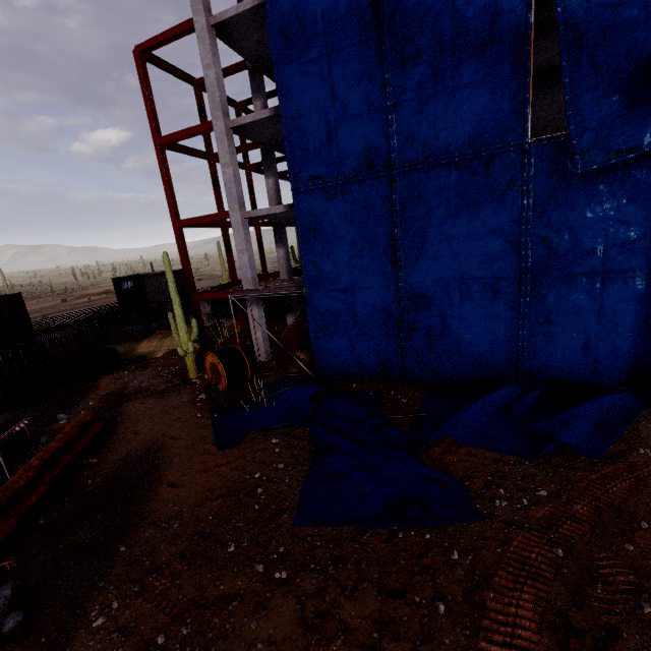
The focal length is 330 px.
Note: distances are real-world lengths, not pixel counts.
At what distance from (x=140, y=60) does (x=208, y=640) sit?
2196 centimetres

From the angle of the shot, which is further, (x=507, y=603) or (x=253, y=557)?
(x=253, y=557)

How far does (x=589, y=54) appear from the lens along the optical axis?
8.55 m

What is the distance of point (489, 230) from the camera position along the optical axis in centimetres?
1073

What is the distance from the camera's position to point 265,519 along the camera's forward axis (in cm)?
741

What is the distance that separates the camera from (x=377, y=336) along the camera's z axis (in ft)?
43.1

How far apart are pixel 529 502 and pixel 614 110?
10.2 m

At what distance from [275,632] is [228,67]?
23652 mm

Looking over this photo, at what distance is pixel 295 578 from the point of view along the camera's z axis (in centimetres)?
602

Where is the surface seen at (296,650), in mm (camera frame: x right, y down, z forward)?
(-443, 4965, 4973)

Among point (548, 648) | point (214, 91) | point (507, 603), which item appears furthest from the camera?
point (214, 91)

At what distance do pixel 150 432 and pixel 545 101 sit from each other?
68.2 feet

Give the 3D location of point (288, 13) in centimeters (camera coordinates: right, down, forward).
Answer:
(-126, -1061, 1108)

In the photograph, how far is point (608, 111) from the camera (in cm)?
864

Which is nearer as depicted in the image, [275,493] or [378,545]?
[378,545]

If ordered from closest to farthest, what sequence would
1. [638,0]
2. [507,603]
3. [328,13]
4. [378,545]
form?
[507,603] → [378,545] → [638,0] → [328,13]

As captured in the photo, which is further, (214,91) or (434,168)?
(214,91)

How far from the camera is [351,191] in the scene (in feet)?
39.2

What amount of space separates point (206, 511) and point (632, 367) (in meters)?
13.3

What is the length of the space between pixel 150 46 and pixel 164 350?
16.6 meters

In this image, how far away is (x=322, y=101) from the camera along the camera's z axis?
1145 centimetres

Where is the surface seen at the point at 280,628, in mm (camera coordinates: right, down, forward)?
(-734, 4906, 5277)

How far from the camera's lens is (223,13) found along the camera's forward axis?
45.3ft
